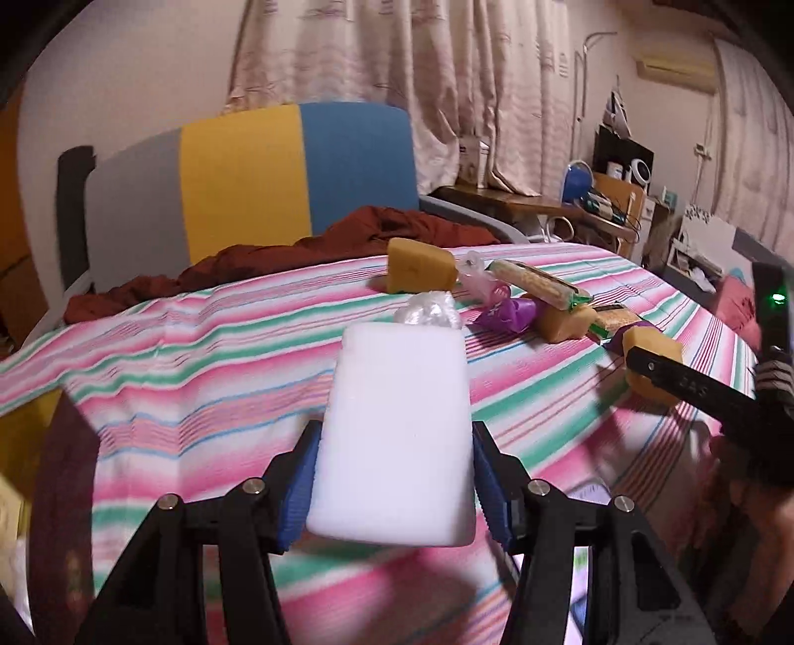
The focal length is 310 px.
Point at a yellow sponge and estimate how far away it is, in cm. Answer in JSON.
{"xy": [420, 267], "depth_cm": 32.1}
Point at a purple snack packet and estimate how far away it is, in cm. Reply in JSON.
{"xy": [514, 314], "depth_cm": 25.3}
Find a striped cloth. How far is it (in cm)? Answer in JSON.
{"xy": [191, 388], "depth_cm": 20.2}
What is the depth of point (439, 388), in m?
0.123
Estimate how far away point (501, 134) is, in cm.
100.7
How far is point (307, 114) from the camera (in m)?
0.707
